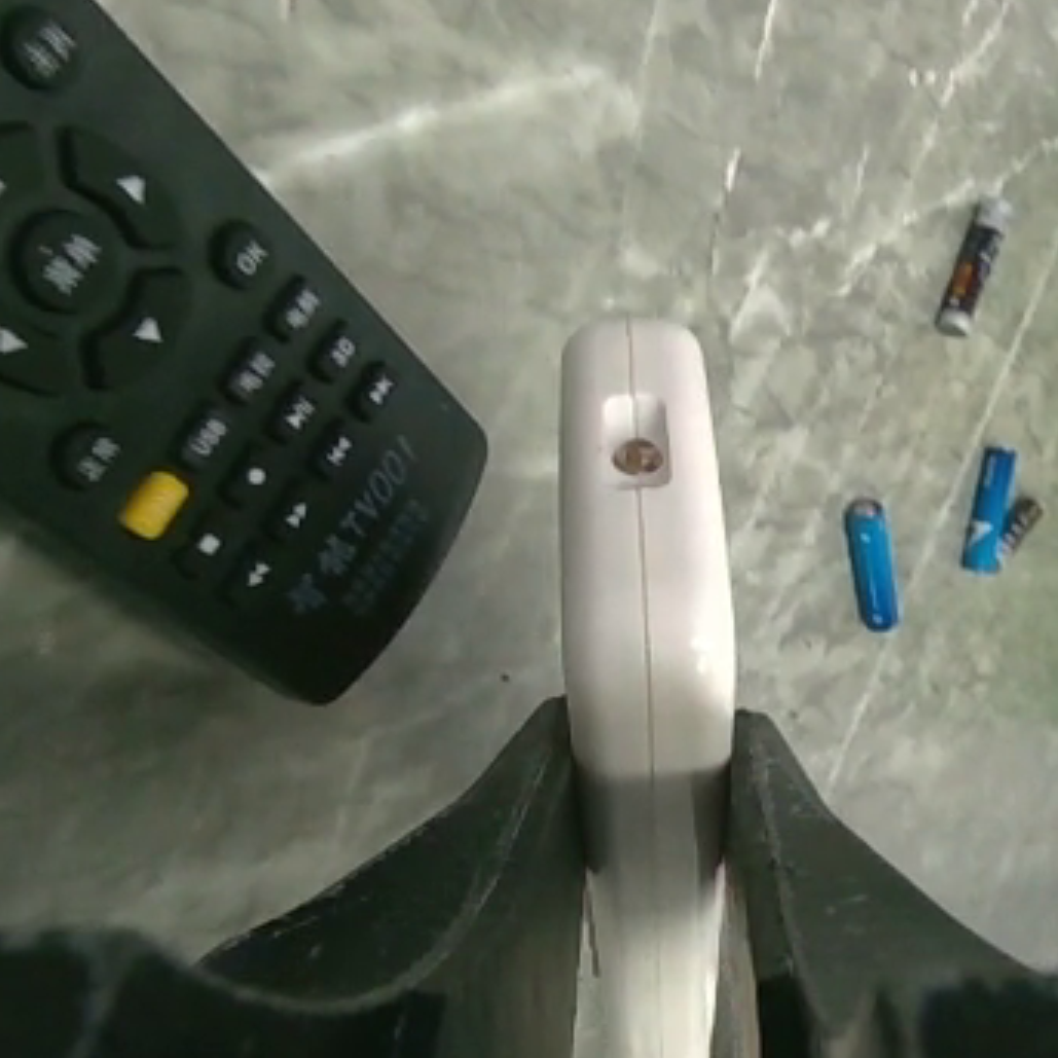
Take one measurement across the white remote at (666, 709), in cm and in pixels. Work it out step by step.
Actual span ≈ 1.6 cm
Edge pixels: (572, 715), (732, 706)
Span in the image = √((732 - 572)² + (715 - 706)²) = 160 px
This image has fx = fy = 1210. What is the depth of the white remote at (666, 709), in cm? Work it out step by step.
Distance = focal length × actual span / span in the image = 1210 × 1.6 / 160 = 12.1 cm
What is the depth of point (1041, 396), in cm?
44.7
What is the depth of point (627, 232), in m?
0.23
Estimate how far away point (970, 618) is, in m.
0.44
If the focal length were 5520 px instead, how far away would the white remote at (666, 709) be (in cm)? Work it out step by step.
Distance = focal length × actual span / span in the image = 5520 × 1.6 / 160 = 55.2 cm
